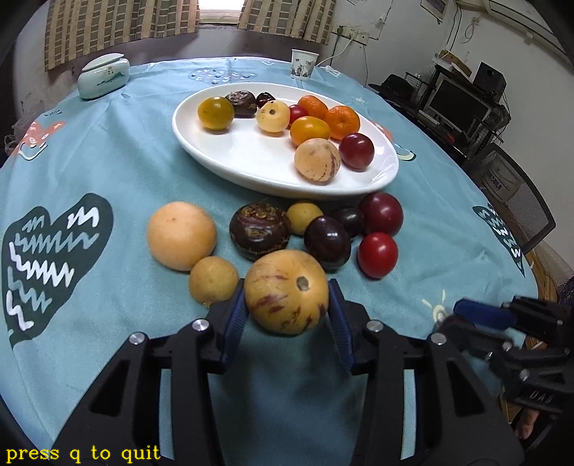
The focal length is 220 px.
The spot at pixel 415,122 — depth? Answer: 93.4cm
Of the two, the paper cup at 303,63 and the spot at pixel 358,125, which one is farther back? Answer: The paper cup at 303,63
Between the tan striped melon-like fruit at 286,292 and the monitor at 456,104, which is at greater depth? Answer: The monitor
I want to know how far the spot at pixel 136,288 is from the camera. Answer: 10.6cm
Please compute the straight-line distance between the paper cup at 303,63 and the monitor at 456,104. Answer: 125.9cm
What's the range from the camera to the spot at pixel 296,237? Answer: 15.7cm
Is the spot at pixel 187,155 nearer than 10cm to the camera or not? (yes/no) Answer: No
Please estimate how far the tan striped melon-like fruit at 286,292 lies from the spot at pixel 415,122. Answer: 123.4cm
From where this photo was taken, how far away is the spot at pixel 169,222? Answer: 11.2cm
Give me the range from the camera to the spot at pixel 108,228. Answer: 12.4cm
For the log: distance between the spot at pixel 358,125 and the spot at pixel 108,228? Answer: 28.4cm
